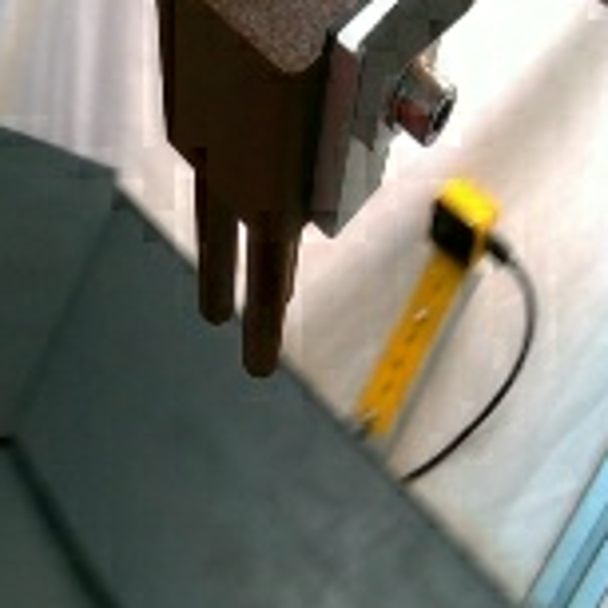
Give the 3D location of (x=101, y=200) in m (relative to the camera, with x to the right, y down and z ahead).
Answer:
(-0.208, -0.079, 0.615)

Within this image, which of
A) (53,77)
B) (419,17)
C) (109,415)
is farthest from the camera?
(53,77)

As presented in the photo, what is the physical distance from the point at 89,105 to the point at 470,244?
512mm

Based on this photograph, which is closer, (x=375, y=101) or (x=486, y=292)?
(x=375, y=101)

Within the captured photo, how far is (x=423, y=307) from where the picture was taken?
0.56 meters

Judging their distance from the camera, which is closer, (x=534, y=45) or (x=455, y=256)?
(x=455, y=256)

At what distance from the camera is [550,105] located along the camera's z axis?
0.57 m

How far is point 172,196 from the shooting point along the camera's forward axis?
0.71m

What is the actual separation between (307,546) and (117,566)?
0.14 m

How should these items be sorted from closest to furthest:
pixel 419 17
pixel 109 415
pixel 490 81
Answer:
pixel 419 17 → pixel 109 415 → pixel 490 81

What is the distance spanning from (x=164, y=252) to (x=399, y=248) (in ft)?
0.74

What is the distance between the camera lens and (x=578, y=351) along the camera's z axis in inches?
21.51

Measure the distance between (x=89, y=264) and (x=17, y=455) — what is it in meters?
0.16

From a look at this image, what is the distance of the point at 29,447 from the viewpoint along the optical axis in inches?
19.40

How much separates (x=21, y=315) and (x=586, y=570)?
0.48 metres

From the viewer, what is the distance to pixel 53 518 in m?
0.47

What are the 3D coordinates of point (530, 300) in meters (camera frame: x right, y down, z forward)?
(0.189, -0.004, 0.552)

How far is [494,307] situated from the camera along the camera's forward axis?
0.58 metres

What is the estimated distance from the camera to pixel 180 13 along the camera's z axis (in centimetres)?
12.0

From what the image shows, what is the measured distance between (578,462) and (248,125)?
1.622 feet

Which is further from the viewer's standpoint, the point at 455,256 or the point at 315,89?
the point at 455,256

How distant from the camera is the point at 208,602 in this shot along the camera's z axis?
17.46 inches

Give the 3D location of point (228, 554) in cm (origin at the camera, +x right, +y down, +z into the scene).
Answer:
(-5.6, 13.7, 46.1)
